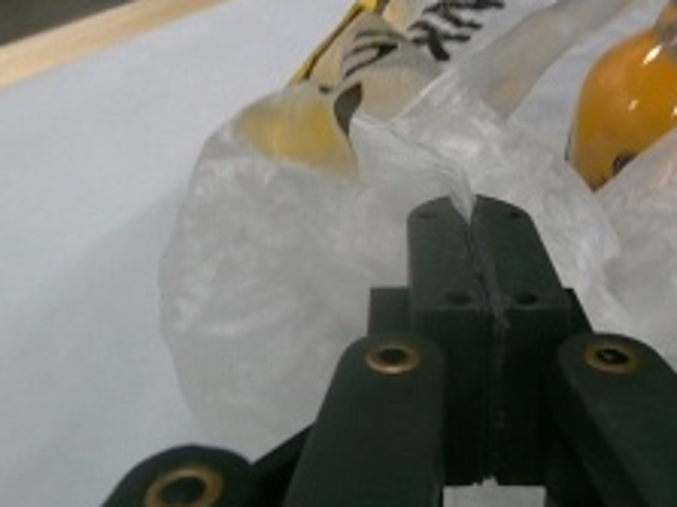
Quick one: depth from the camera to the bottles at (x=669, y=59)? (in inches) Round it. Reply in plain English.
The bottles at (x=669, y=59) lies at roughly 6 in from the camera.
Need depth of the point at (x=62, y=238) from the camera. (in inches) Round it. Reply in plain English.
From the lens, the point at (x=62, y=238) is about 12 in away.
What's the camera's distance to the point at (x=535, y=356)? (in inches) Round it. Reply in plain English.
The depth of the point at (x=535, y=356) is 3 in.
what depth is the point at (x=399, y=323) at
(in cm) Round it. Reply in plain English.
The distance between the lens and the point at (x=399, y=323) is 9 cm.
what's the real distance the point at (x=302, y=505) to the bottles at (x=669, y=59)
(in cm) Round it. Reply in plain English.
The actual distance between the point at (x=302, y=505) and the bottles at (x=669, y=59) is close to 15 cm.
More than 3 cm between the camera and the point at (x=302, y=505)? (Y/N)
Y
